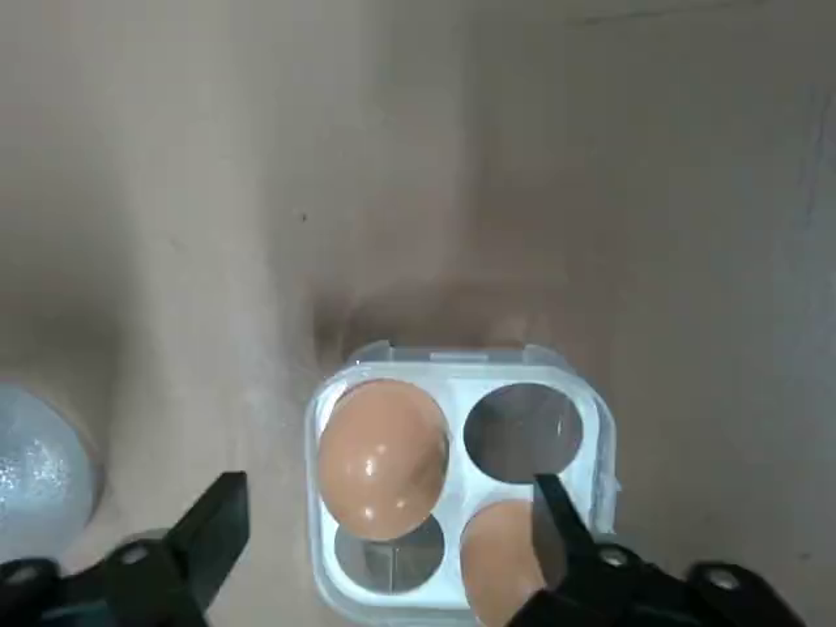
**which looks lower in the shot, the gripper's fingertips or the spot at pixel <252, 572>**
the spot at pixel <252, 572>

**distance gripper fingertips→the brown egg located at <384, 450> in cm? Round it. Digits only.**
2

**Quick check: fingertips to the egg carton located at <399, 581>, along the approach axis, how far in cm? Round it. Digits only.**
3

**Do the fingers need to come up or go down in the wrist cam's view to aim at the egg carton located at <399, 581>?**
down

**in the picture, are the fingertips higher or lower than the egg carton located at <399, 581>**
higher

